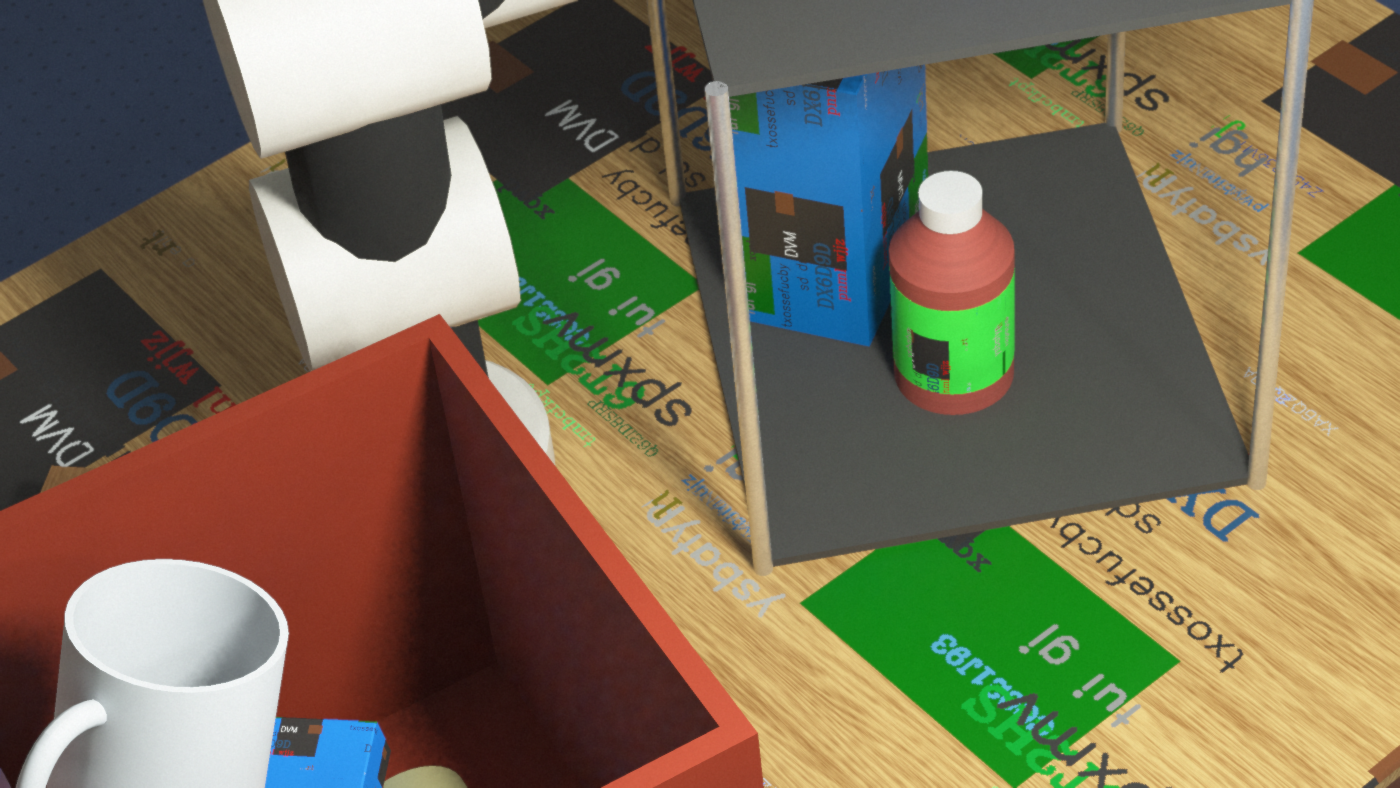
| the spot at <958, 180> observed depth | 4.4ft |
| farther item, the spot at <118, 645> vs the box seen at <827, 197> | The box seen at <827, 197> |
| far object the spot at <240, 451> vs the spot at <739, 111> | The spot at <739, 111> |
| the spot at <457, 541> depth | 4.1ft |
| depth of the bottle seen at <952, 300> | 4.4ft |
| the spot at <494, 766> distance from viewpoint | 4.2ft |
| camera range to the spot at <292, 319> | 4.2ft |
